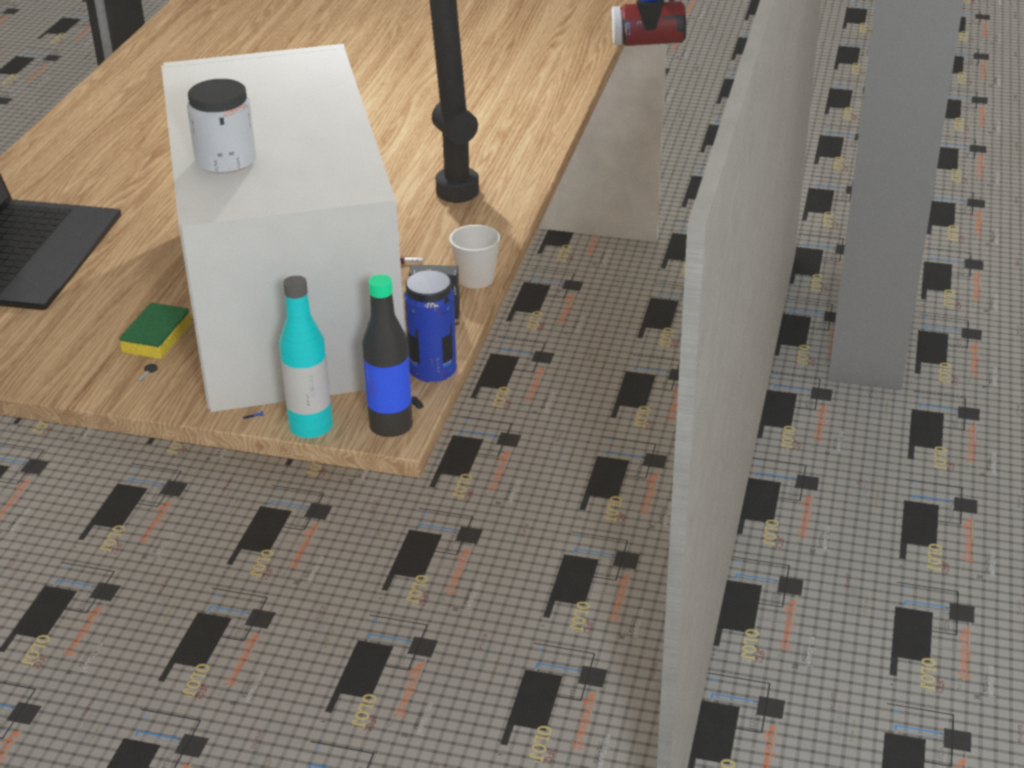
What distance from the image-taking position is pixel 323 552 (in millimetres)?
3104

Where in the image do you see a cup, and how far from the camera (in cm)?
(475, 254), 239.8 cm

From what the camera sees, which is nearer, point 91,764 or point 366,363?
point 366,363

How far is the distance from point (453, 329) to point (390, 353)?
0.559ft

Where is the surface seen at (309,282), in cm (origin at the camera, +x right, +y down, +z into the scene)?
(-27.0, -13.5, 211.3)

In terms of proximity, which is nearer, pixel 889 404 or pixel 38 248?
pixel 38 248

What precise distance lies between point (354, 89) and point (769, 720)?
128.2cm

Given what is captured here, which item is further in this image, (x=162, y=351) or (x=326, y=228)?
(x=162, y=351)

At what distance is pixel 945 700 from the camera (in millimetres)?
2766

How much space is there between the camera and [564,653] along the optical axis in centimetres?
287.2

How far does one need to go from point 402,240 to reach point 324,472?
875 millimetres

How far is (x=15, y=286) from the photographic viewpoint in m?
2.449

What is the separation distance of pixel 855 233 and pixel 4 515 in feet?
6.045

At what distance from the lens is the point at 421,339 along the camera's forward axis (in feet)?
7.211

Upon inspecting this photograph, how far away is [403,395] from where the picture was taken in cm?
211.5

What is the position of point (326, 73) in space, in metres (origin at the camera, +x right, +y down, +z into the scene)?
(-0.280, -0.469, 2.392)

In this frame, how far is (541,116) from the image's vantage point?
2.923 meters

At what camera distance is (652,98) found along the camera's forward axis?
12.531ft
